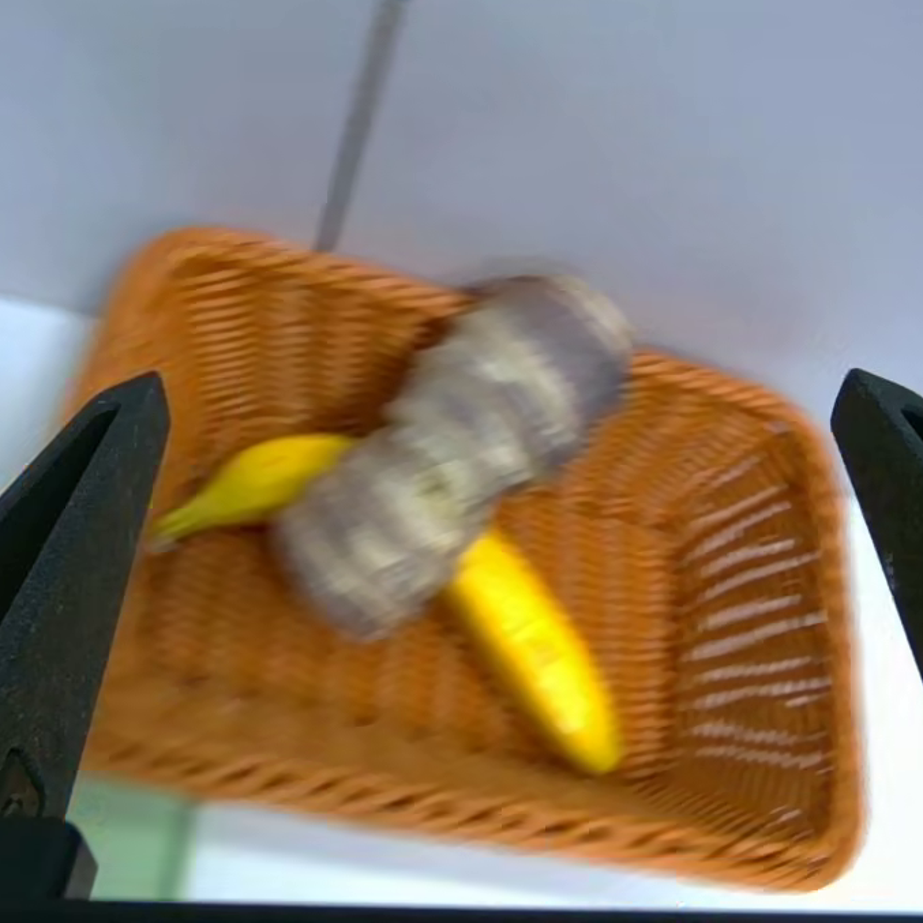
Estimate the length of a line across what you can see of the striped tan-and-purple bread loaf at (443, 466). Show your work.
Physical size ≈ 15.3 cm
Endpoints: (320, 610), (595, 289)
Size in the image = √((595 - 320)² + (610 - 289)²) = 423 px
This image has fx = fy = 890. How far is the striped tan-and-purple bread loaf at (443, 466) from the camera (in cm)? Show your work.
Distance = focal length × physical size / size in the image = 890 × 15.3 / 423 = 32.2 cm
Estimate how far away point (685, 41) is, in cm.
25.1
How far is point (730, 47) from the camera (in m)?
0.251
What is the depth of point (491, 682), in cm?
36.5
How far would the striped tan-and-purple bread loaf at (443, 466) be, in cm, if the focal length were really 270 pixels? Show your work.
Distance = focal length × physical size / size in the image = 270 × 15.3 / 423 = 9.8 cm
